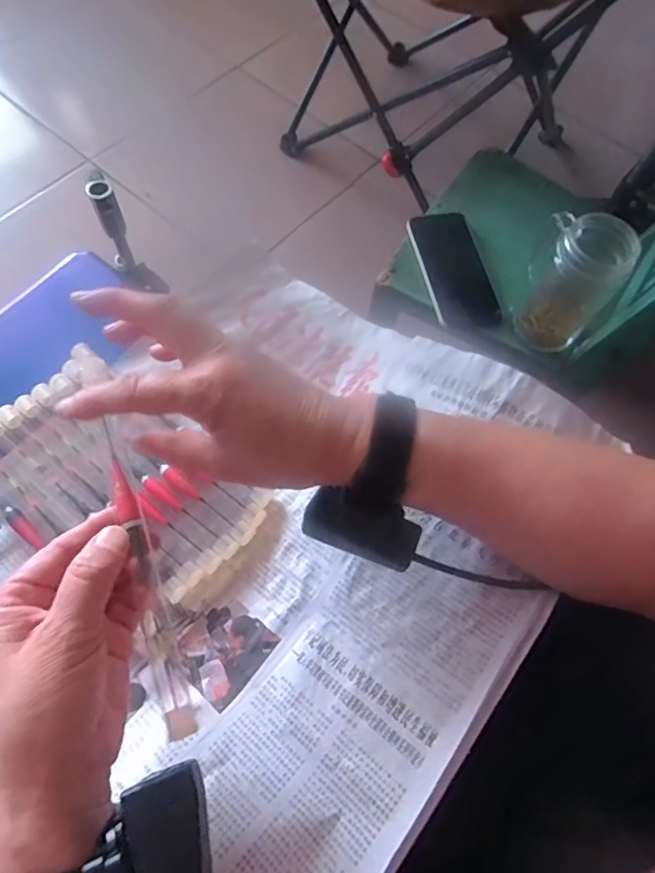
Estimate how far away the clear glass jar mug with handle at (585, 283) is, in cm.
60.1
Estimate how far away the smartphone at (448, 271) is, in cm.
67.6
